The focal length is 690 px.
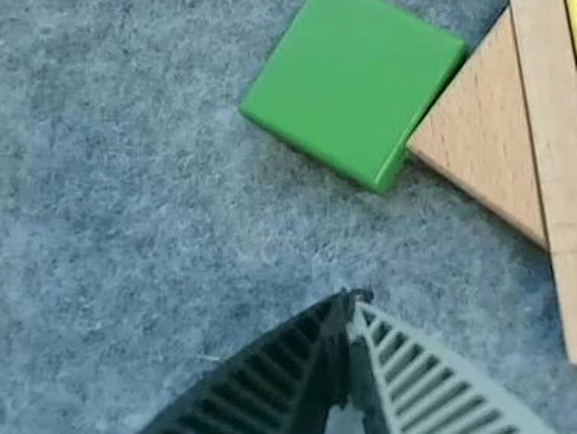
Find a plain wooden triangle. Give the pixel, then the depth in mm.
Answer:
[489,133], 134 mm

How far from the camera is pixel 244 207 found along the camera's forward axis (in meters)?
0.161

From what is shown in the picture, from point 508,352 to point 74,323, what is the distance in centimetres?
10.0

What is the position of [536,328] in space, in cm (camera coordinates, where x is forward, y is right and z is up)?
(13.4, 4.9, -2.2)

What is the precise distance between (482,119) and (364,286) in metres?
0.043

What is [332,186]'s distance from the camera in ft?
0.506

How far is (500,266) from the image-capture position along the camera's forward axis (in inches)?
5.43

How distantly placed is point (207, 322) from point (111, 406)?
29 mm

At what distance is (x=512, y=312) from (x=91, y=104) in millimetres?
114

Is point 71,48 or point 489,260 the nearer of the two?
point 489,260

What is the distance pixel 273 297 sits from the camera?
155 mm

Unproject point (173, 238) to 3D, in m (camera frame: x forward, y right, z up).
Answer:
(0.166, -0.026, -0.005)

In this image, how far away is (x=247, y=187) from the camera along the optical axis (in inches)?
6.36

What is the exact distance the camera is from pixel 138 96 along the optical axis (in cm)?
17.6

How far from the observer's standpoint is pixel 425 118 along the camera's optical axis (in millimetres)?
139

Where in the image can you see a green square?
(354, 79)

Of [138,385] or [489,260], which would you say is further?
[138,385]

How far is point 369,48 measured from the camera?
0.472 ft

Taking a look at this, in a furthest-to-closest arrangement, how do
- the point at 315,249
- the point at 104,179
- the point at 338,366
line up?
1. the point at 104,179
2. the point at 315,249
3. the point at 338,366
